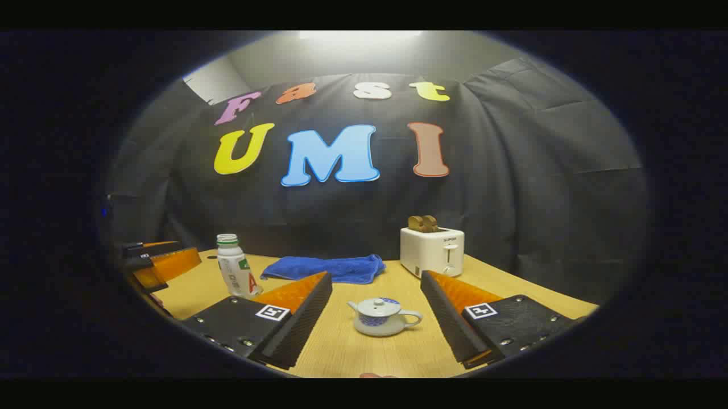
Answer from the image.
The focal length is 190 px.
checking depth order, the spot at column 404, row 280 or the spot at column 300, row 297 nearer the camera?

The spot at column 300, row 297 is nearer.

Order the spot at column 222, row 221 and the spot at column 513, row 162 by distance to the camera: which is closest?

The spot at column 513, row 162 sits closer.

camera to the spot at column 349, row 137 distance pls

About 674mm from the camera.

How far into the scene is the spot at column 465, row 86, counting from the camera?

I'd say 719mm.

